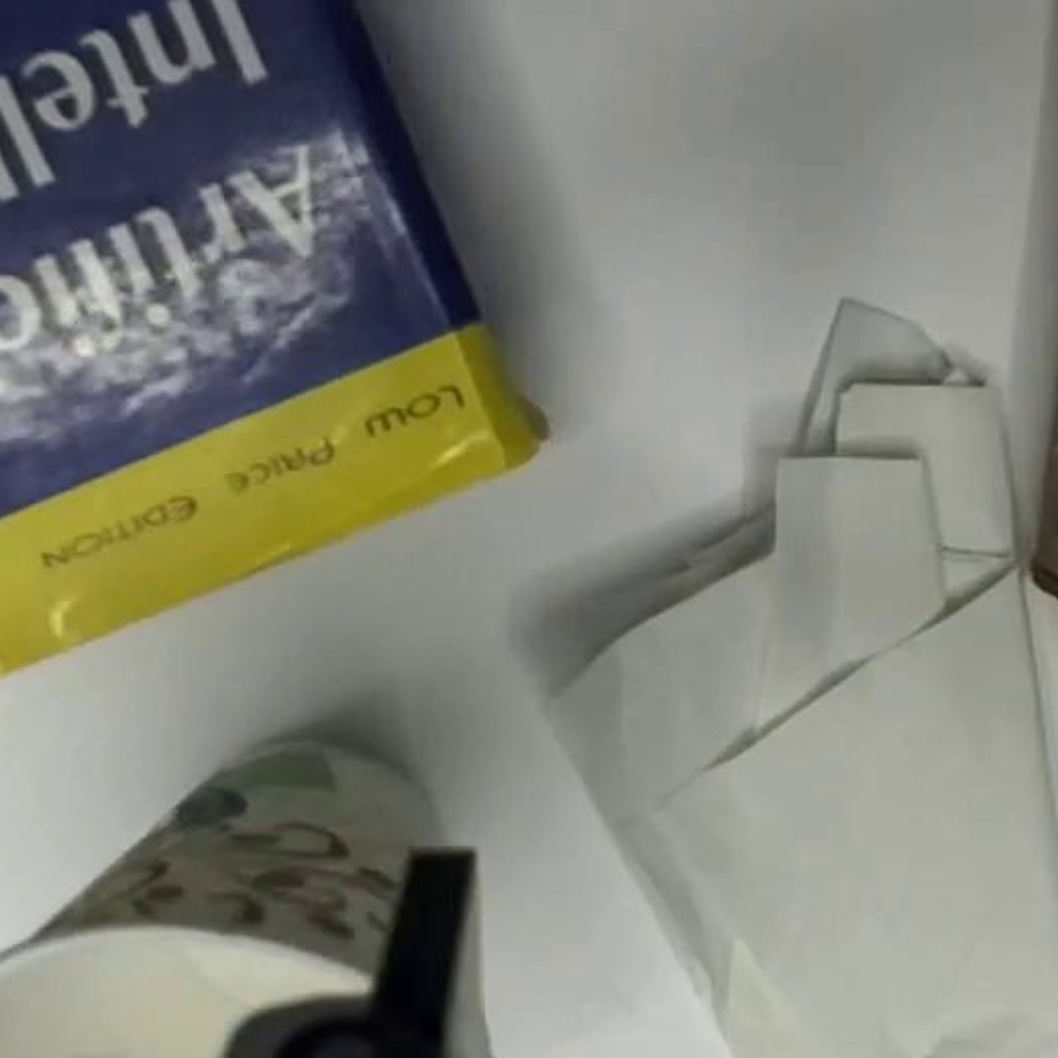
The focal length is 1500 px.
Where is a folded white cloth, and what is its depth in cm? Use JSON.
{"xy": [887, 814], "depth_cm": 32.0}
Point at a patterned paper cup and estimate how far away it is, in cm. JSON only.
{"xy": [178, 977], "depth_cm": 20.1}
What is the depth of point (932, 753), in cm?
31.5
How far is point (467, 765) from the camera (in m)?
0.315
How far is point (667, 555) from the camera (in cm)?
30.3
